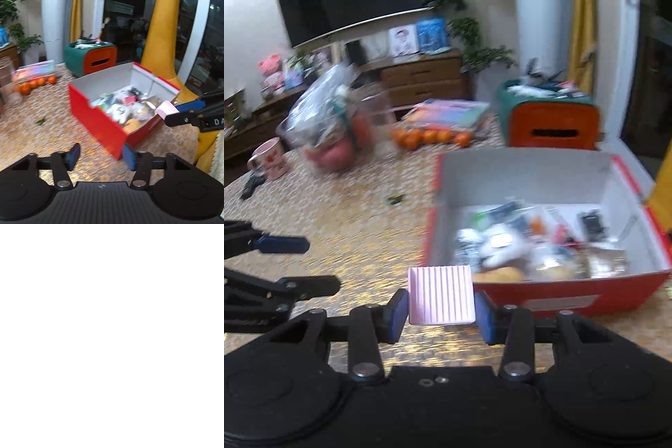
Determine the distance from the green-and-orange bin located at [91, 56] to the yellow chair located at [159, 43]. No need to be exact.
33 centimeters

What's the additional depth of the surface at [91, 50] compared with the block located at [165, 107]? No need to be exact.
22 centimeters

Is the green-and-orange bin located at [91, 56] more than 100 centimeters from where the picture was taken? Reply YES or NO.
NO

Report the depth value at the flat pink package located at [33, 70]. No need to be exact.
46 centimeters

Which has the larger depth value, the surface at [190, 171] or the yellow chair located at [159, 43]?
the yellow chair located at [159, 43]

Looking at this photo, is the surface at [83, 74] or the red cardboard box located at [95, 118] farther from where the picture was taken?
the surface at [83, 74]

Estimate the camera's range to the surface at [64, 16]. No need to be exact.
114 centimeters

